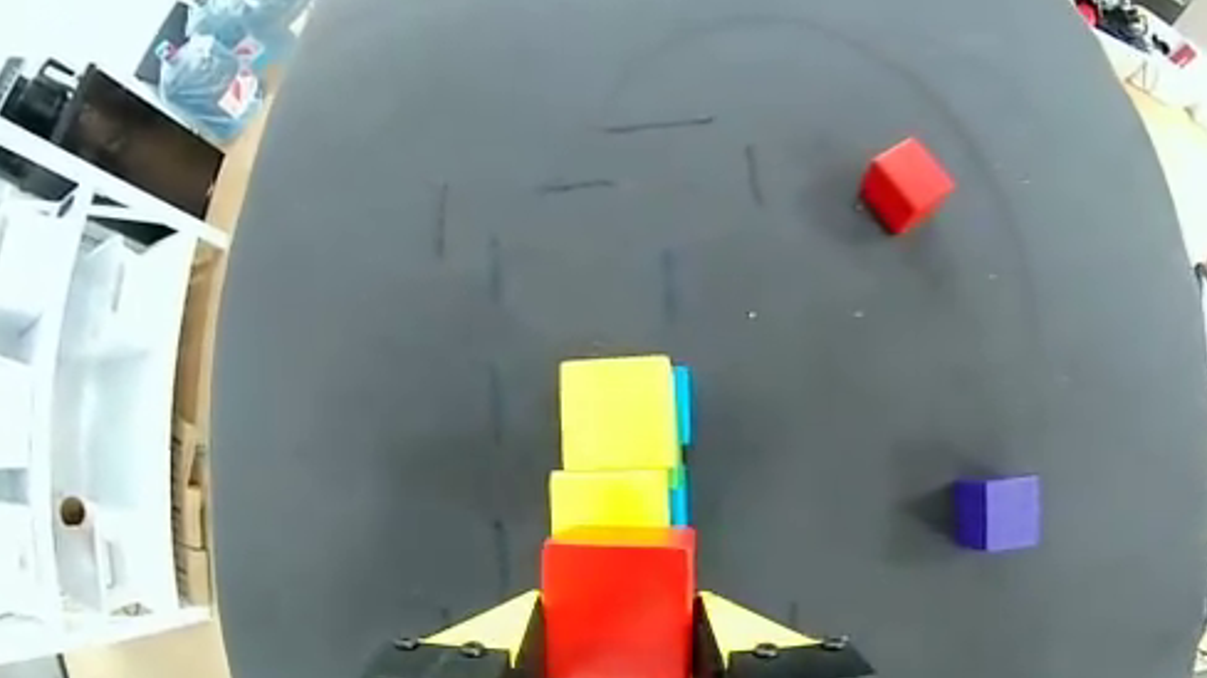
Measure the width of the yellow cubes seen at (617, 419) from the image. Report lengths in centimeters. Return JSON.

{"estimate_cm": 3}

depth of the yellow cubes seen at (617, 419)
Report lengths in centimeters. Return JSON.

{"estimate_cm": 14}

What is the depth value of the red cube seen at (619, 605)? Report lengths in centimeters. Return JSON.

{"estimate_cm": 10}

